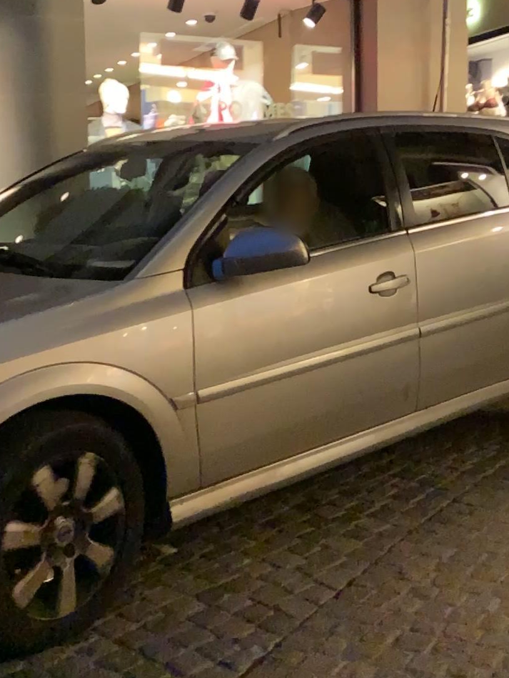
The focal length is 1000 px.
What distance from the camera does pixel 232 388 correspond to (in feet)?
10.1

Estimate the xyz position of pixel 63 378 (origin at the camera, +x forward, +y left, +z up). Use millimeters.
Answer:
(2657, 506, -103)

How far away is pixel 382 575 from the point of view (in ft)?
10.1

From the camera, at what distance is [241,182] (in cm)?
320

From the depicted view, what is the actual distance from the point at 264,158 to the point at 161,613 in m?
1.46

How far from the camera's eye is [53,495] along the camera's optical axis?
106 inches

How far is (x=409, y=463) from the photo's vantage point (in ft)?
13.5

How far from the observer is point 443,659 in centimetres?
257

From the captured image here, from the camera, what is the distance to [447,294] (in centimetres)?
382

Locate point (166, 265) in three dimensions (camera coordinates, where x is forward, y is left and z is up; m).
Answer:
(2.97, 0.26, 0.22)

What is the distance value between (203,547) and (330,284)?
3.12 ft

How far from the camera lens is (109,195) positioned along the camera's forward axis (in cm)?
348

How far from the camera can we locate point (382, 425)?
12.0ft

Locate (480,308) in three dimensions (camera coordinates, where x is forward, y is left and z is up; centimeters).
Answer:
(394, -89, 12)

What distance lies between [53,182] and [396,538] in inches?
73.7
